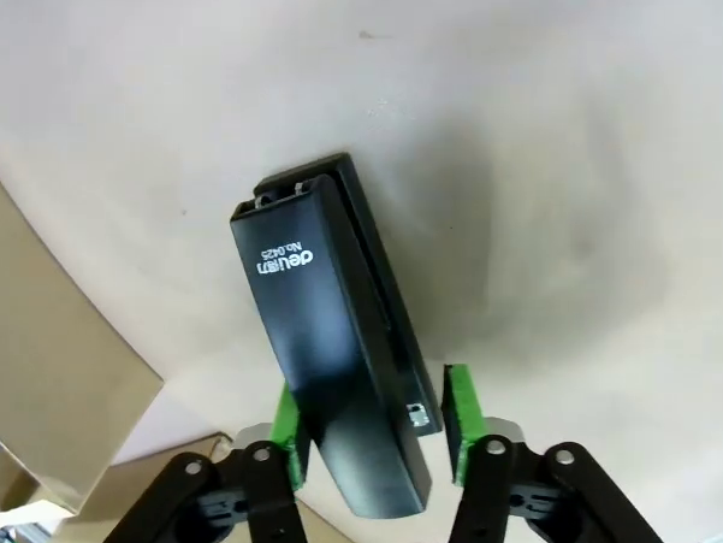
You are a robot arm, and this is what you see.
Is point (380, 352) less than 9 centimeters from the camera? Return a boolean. false
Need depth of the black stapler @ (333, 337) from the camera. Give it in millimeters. I'd say 108 millimeters.
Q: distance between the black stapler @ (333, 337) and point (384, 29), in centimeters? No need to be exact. roughly 9 centimeters
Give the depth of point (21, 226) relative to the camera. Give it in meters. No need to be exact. Approximately 0.17 meters.
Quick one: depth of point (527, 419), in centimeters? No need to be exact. Point (527, 419) sits about 17 centimeters away.
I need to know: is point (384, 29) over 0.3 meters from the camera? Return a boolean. false
